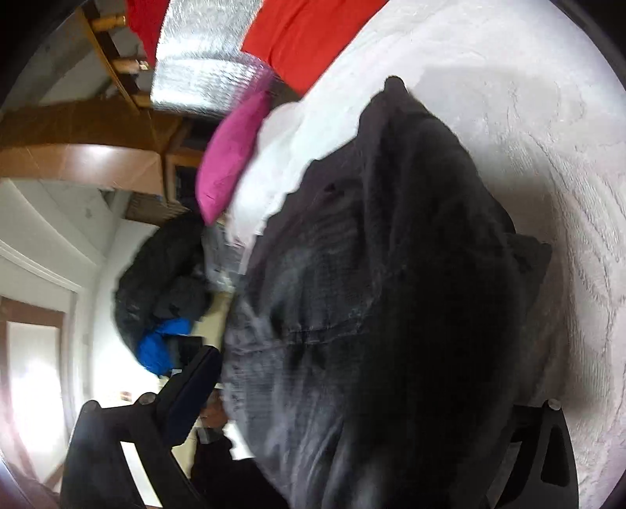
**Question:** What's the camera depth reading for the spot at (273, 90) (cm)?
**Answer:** Approx. 69.1 cm

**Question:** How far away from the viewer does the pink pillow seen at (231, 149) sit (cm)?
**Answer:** Approx. 52.1 cm

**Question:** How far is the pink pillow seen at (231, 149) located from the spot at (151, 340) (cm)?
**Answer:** Approx. 77.9 cm

